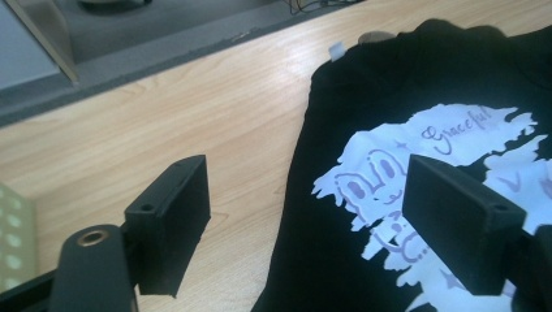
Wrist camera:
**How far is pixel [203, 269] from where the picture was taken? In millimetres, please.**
About 181 millimetres

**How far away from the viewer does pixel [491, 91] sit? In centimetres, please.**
About 24.9 centimetres

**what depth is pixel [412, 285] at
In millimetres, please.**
About 160 millimetres

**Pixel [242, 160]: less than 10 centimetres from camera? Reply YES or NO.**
NO

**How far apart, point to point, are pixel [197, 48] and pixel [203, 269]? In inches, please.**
About 50.9 inches

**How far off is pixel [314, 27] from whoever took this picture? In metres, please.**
About 0.340 metres

